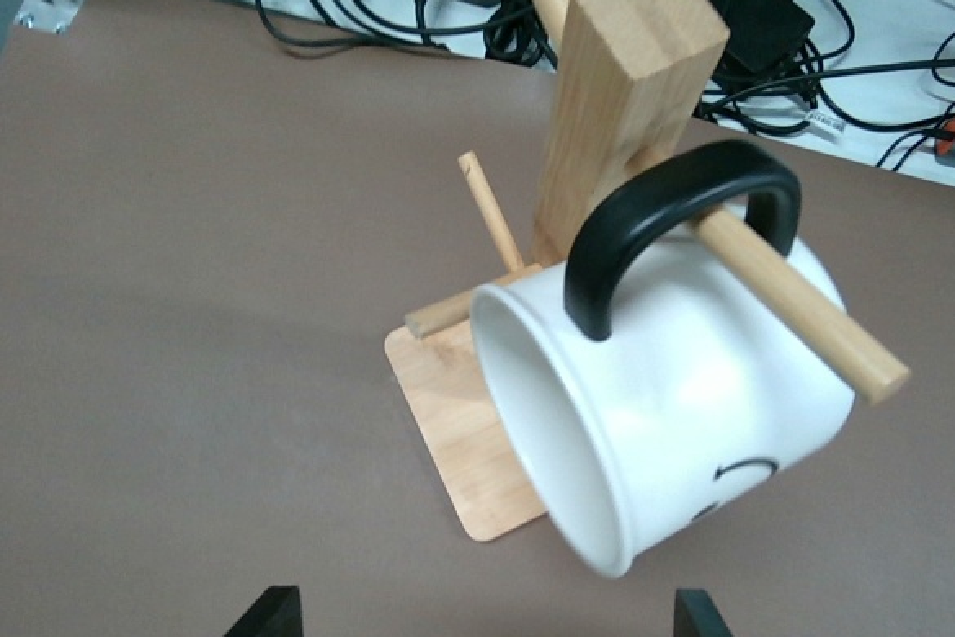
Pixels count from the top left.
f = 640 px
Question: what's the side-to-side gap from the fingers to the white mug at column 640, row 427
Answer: 0.037 meters to the right

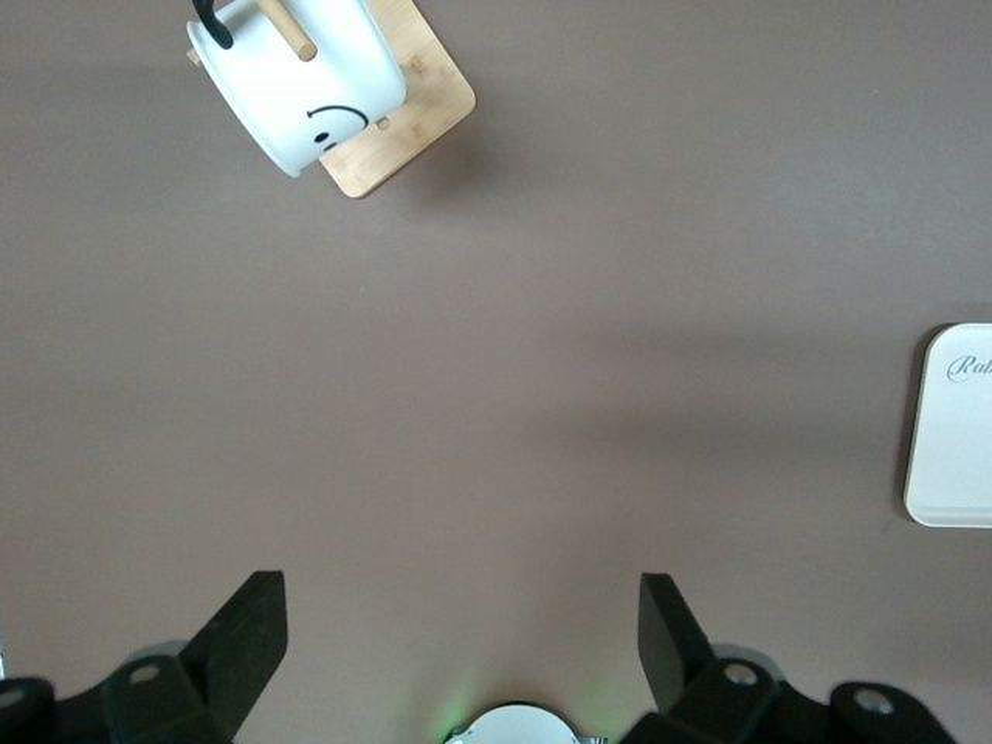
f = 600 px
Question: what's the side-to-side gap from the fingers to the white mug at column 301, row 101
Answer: 0.096 meters to the left

